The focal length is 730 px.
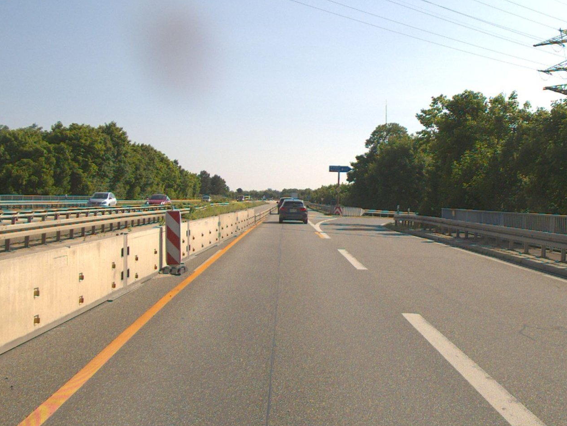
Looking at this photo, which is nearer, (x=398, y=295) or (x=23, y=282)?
(x=23, y=282)

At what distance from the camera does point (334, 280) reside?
13519 mm

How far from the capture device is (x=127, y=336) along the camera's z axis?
8053 mm

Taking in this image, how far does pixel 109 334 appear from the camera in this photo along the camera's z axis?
8.12 meters

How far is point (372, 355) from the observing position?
7.08 meters

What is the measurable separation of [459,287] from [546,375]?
6.18 m

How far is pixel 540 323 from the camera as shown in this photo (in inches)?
350

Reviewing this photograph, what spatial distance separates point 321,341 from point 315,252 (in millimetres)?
12214

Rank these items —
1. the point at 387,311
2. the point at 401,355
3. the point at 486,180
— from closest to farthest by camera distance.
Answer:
the point at 401,355 < the point at 387,311 < the point at 486,180

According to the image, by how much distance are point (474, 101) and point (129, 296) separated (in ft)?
114

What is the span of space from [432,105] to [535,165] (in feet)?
84.3

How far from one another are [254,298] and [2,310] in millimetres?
4584

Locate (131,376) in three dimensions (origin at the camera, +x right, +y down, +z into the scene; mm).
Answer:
(-1275, 1315, 6223)

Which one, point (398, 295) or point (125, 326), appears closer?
point (125, 326)

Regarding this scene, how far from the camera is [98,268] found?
1003cm

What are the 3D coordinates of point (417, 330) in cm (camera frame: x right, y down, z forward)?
(157, 130, 846)

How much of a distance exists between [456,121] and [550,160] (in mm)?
16319

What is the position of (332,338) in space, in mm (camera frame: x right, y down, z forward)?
(526, 1284, 7847)

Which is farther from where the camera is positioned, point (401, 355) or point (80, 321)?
point (80, 321)

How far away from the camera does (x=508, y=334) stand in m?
8.24

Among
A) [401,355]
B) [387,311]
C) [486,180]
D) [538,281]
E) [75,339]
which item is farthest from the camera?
[486,180]

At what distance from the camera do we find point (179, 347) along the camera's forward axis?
7.49 m

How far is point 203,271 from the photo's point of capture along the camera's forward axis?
1486cm
